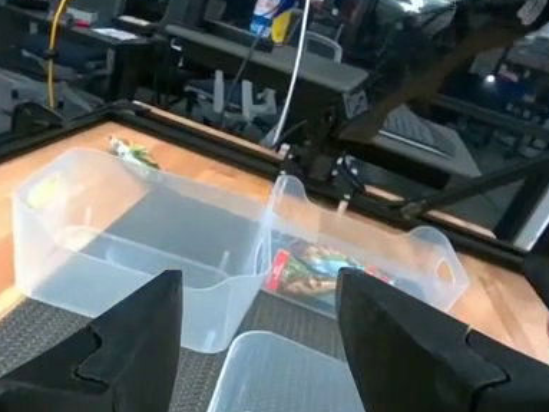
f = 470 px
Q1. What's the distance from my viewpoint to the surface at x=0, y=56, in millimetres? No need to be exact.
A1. 3049 mm

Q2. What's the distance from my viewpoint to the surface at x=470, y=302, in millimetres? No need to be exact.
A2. 614 mm

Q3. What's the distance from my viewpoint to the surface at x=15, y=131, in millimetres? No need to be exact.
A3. 601 mm

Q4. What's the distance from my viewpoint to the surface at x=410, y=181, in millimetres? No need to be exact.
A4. 1041 mm

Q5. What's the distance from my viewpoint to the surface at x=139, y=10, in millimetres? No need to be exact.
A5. 3081 mm

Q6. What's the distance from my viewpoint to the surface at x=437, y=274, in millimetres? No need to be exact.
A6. 500 mm

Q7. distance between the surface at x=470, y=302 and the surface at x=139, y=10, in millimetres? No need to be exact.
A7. 3096 mm

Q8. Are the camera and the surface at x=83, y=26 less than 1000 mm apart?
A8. No

